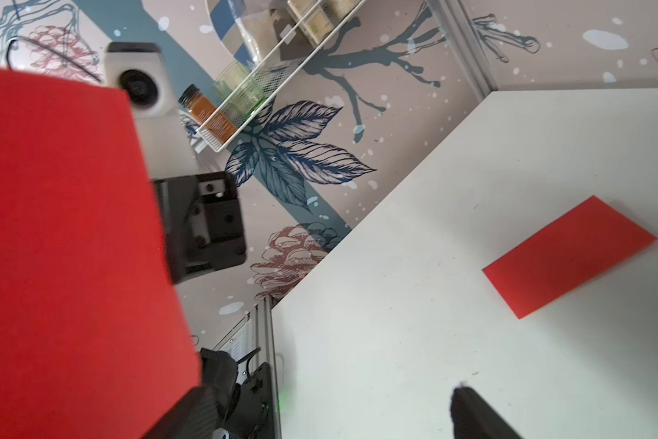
* **lateral correction for the red paper @ column 591, row 238:** Right 283 millimeters
* **the red paper @ column 591, row 238 forward offset from the fingertips along the gripper's axis:** 234 millimeters
